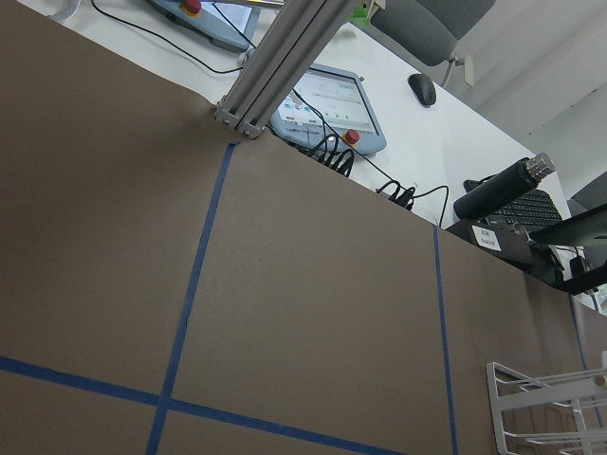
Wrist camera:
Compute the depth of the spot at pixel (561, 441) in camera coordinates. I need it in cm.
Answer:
roughly 64.8 cm
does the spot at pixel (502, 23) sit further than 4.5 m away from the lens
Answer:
no
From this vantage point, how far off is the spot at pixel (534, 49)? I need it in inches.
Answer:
roughly 86.4 in
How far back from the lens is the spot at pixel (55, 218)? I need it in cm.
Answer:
roughly 43.4 cm
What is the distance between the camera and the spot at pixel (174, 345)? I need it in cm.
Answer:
roughly 44.2 cm
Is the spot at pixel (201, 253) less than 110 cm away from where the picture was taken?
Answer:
yes
